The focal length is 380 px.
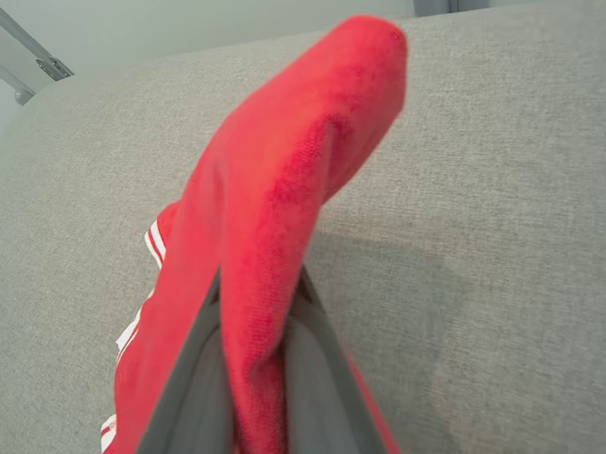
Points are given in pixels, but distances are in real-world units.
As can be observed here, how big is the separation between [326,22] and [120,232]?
1.710 ft

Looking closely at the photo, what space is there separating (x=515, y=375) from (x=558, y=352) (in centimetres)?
1.9

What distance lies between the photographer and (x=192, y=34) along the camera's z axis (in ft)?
2.41

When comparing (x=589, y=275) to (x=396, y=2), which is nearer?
(x=589, y=275)

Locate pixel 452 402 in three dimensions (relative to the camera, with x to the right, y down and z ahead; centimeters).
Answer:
(6.2, 7.4, 17.1)

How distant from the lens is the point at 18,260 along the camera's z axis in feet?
1.10

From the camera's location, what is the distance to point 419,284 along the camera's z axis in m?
0.20

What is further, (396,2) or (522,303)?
(396,2)

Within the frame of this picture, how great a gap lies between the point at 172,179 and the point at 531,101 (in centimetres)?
24.3

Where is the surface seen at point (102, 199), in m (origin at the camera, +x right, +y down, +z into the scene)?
(-0.179, -0.024, 0.321)

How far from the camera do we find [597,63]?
22.4 cm

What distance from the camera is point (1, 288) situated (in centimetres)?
32.9

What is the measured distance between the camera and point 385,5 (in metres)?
0.58

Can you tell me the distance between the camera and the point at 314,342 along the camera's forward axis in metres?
0.07

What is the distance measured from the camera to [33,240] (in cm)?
33.9

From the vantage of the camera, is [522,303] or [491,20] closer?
[522,303]

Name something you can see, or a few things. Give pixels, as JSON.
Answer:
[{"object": "red cloth", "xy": [278, 193]}]

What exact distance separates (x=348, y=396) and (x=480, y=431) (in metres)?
0.13
